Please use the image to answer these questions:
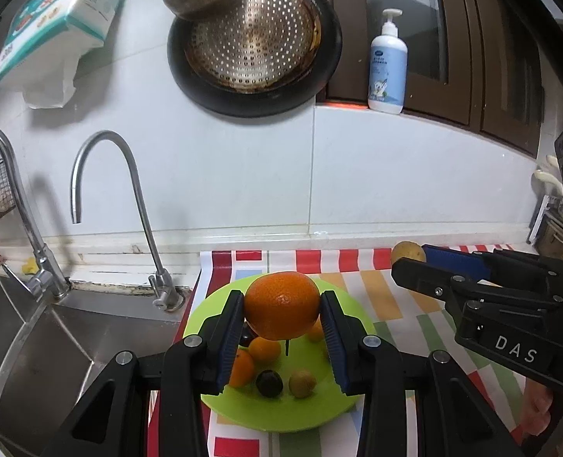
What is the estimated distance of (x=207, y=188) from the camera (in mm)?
346

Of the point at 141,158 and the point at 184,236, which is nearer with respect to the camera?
the point at 141,158

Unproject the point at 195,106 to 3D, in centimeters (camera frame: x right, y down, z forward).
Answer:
(-11.9, -16.9, 28.4)

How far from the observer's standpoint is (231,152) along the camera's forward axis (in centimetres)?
32.2

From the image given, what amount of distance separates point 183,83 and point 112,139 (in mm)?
133

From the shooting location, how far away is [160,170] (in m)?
0.324

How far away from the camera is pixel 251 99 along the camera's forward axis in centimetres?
26.0

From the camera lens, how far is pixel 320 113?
30.3cm

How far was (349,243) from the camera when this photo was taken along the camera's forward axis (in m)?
0.391

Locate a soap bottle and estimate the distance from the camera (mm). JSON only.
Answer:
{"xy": [388, 66], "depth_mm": 272}

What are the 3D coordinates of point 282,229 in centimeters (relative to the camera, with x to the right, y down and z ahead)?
(0.1, 0.1, 38.7)

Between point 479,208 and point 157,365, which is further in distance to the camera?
point 479,208

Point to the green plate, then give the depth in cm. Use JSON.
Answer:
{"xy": [285, 411], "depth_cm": 17.2}

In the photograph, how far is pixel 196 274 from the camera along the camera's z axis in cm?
36.7

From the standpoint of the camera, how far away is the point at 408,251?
13.6 centimetres

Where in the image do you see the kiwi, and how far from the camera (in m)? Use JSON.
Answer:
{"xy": [407, 253], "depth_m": 0.136}

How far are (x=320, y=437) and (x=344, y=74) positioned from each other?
0.490 m

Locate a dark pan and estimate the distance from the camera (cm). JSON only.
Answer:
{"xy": [254, 46], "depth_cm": 21.6}

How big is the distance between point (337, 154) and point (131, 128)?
0.316m

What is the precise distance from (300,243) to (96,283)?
38.5 centimetres

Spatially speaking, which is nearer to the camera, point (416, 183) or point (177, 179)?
point (177, 179)

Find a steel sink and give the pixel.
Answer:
(32,353)
